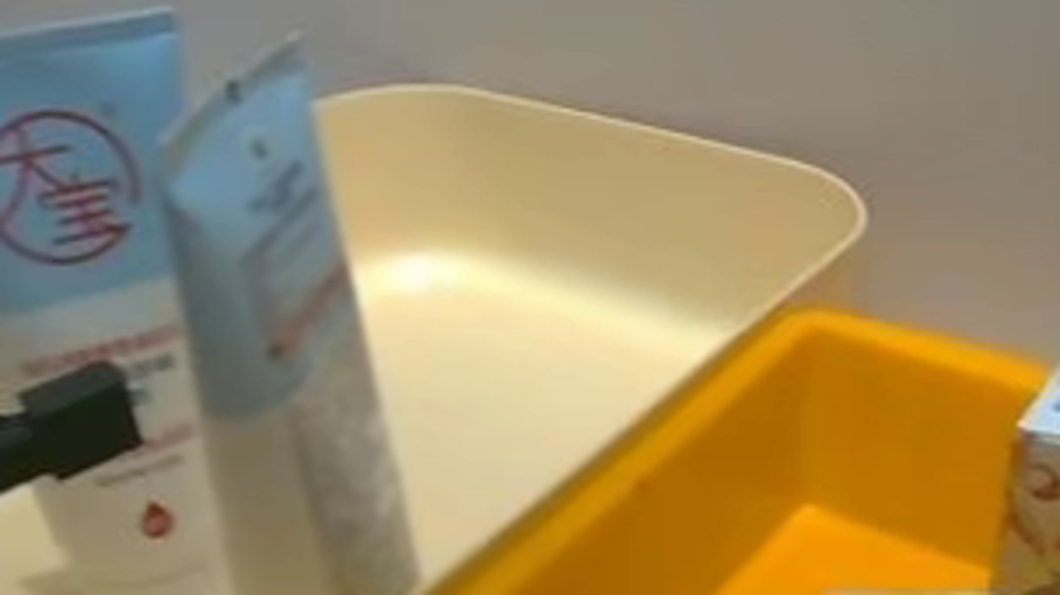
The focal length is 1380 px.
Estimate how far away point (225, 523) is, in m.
0.326
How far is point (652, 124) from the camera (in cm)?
54.6
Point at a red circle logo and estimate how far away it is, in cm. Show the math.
Pixel: (57, 176)
Opposite edges: (57, 110), (57, 264)
Apparent span = 264 - 110 = 154 px
Physical span ~ 3.8 cm
Distance = focal length * physical span / apparent span = 1380 * 3.8 / 154 = 34.1 cm
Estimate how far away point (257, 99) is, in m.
0.302
